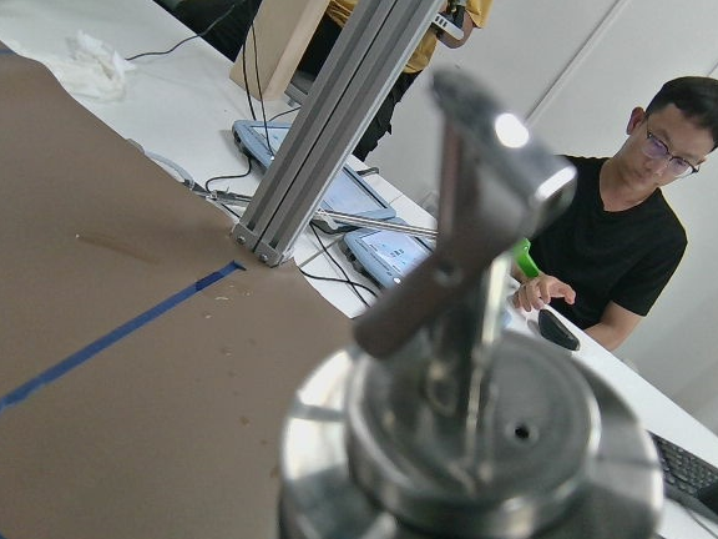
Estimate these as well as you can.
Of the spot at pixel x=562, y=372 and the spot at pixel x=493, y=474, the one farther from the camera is the spot at pixel x=562, y=372.
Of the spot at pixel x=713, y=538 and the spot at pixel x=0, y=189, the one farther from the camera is the spot at pixel x=713, y=538.
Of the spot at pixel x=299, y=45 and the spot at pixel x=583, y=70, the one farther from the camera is the spot at pixel x=583, y=70.
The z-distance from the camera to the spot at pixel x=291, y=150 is 59.3 centimetres.
